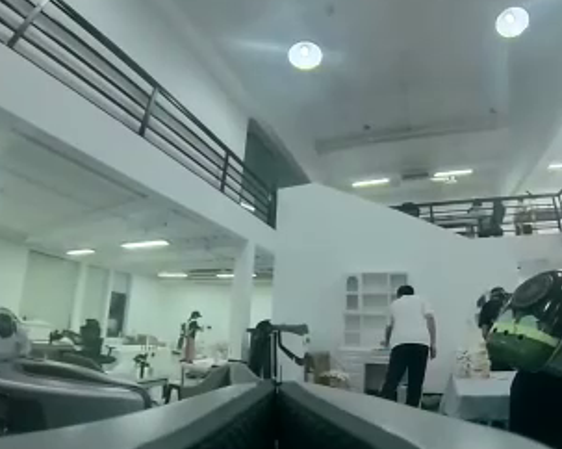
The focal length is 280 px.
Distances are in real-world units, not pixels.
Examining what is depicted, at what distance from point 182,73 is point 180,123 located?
4.062ft

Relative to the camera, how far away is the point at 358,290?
5279 millimetres

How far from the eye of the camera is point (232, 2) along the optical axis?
4.719 meters

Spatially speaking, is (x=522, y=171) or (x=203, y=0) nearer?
(x=203, y=0)

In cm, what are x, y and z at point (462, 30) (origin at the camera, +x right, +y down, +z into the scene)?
(427.5, -459.4, 520.9)

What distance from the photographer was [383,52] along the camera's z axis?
595.0 centimetres

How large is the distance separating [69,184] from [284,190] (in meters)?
4.521

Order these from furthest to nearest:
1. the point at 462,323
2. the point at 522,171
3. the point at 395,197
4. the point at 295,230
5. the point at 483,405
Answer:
the point at 395,197, the point at 522,171, the point at 295,230, the point at 462,323, the point at 483,405

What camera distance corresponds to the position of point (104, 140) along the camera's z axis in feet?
10.107

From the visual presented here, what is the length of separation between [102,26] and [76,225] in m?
4.093

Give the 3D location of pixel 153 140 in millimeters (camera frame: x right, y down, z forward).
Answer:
(-1990, -1332, 4058)

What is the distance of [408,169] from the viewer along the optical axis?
33.736 feet

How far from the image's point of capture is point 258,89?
6.715 m

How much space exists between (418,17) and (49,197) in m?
8.392

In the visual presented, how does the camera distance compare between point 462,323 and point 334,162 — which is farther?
point 334,162

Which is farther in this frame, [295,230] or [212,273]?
[212,273]

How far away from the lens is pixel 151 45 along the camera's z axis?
4.078 m

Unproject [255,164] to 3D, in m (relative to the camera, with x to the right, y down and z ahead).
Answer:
(-0.698, -1.635, 7.462)

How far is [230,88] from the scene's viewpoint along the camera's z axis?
613.0 cm

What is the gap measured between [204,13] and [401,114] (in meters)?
6.052

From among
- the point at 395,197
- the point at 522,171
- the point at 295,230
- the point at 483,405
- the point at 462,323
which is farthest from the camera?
the point at 395,197

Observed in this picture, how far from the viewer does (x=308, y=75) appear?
21.211 ft

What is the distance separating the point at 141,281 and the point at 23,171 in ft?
20.633
